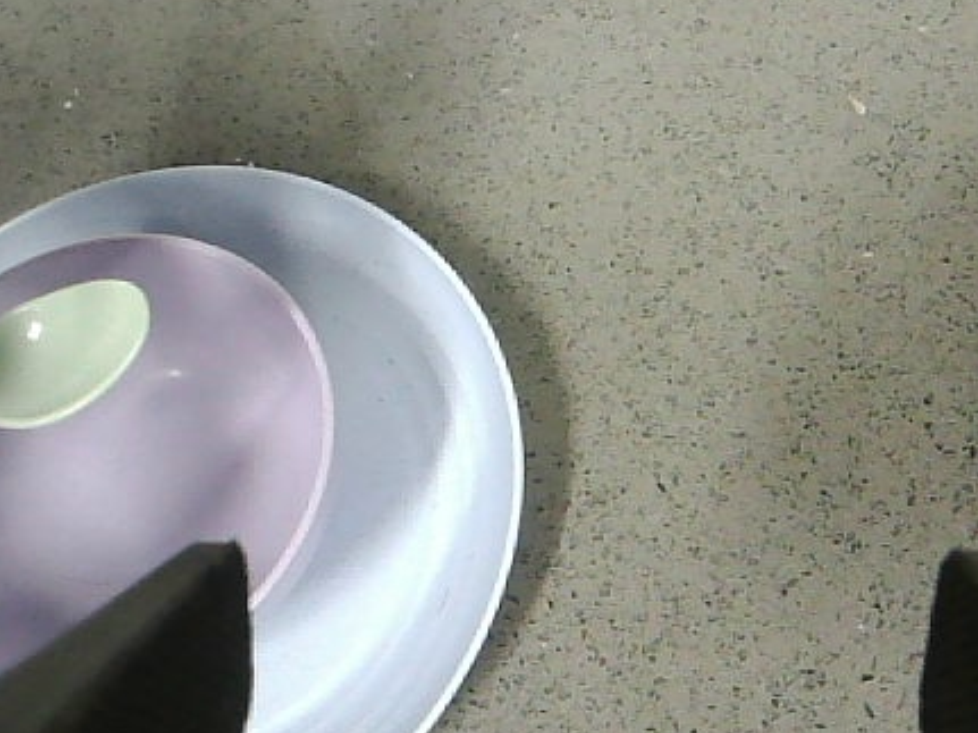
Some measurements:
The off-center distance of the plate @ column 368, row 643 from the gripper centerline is 6.6 cm to the left.
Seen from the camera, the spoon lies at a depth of 28.6 cm.
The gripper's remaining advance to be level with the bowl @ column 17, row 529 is 20.0 cm.
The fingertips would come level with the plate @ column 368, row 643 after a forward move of 17.5 cm.
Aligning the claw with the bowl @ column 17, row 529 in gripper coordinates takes 17.4 cm to the left and 10.6 cm down.
